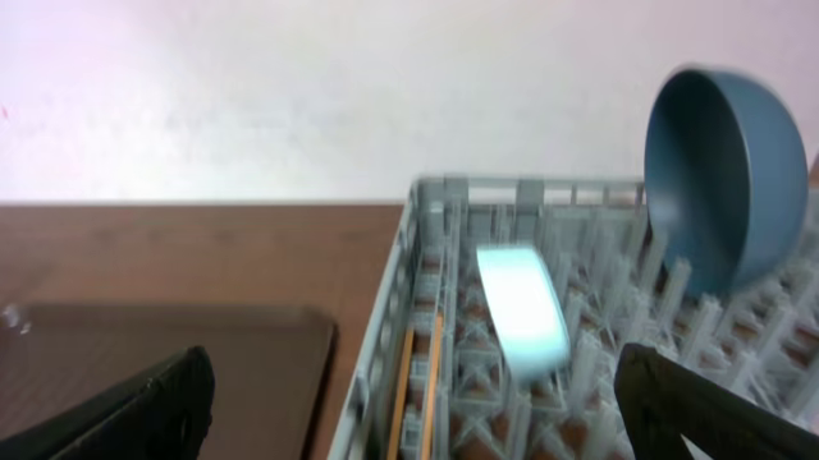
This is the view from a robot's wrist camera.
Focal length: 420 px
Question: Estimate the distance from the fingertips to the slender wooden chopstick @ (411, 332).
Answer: ~12.9 inches.

